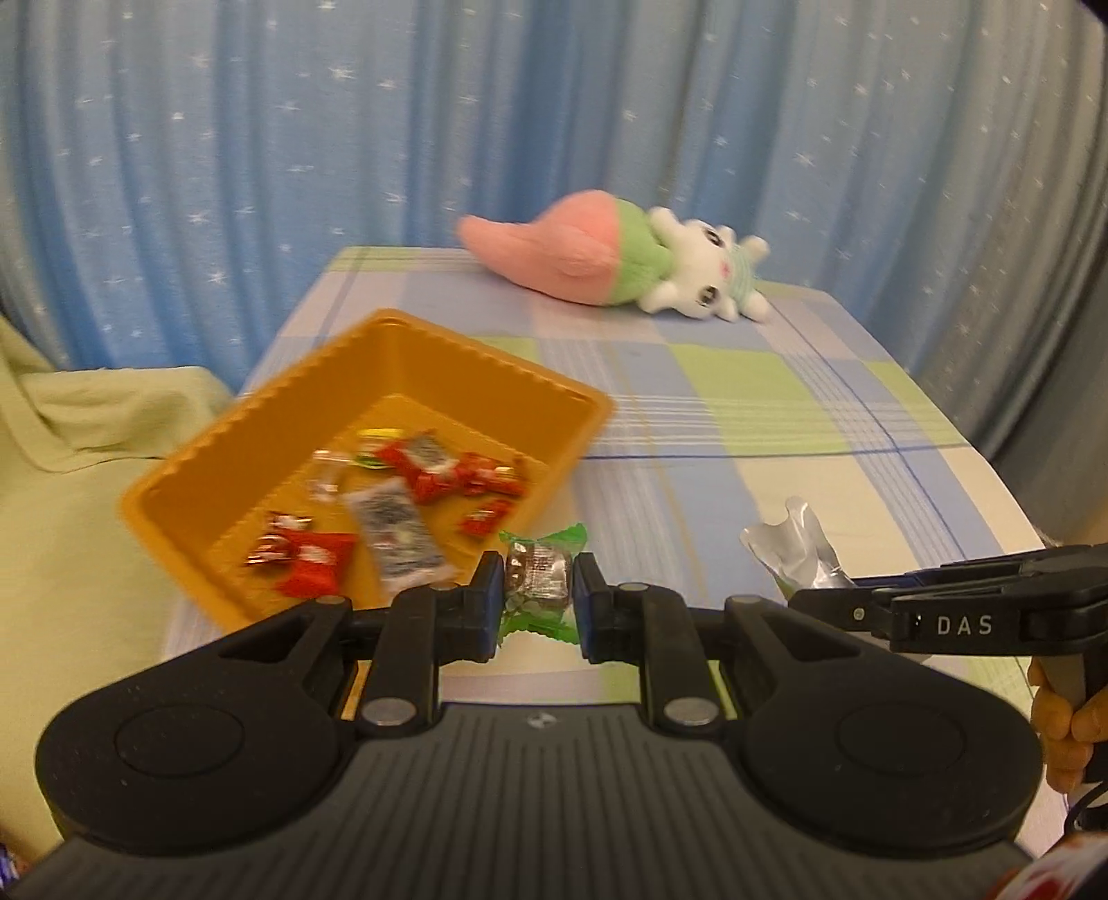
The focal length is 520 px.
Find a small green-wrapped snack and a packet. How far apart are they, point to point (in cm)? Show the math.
Small green-wrapped snack: pixel (540, 563), depth ≈ 14.9 cm
Packet: pixel (398, 538), depth ≈ 30.2 cm
Gap in the image plane ≈ 9.0 cm
Depth gap = 30.2 - 14.9 = 15.3 cm
Total distance = sqrt(gap in the image plane^2 + depth gap^2) = sqrt(9.0^2 + 15.3^2) = 17.8 cm
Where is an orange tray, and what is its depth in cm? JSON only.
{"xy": [398, 370], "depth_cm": 42.3}
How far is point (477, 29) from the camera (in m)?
0.541
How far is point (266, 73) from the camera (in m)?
0.532
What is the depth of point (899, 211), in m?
0.778
